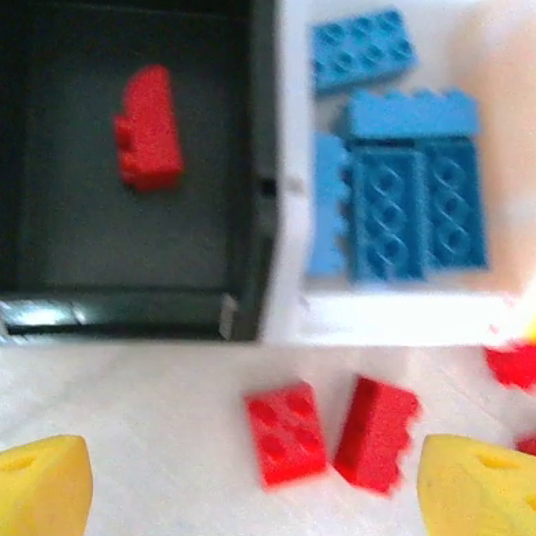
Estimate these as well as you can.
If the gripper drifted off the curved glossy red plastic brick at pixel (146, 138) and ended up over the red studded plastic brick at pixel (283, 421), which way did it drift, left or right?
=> Right
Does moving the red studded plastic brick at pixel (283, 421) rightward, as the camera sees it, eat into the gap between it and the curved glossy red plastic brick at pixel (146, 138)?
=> No
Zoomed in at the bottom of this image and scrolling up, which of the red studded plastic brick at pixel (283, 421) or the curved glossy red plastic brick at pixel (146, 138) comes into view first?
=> The red studded plastic brick
